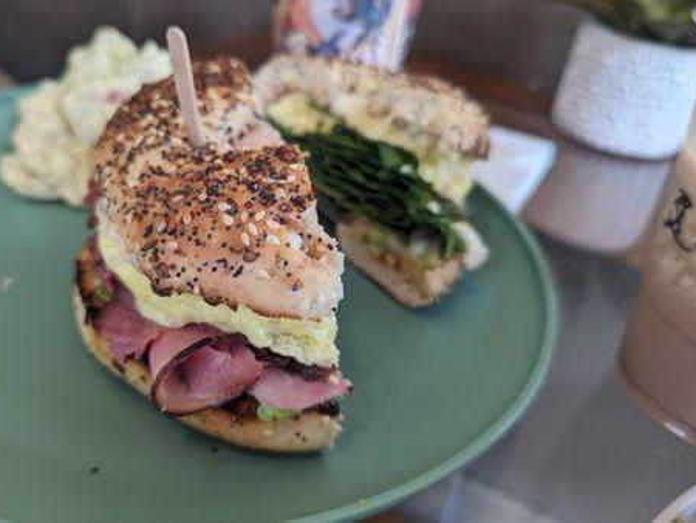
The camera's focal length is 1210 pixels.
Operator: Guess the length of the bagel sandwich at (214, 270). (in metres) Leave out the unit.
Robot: 0.109
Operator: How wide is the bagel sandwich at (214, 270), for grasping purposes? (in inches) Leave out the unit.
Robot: 3.0
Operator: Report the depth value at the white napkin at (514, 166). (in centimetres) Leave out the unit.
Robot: 49.1
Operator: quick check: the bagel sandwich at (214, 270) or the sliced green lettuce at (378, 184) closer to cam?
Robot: bagel sandwich
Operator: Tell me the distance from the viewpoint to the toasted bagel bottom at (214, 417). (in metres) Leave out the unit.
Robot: 0.348
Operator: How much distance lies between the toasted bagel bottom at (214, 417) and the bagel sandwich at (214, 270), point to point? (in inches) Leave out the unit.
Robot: 1.7
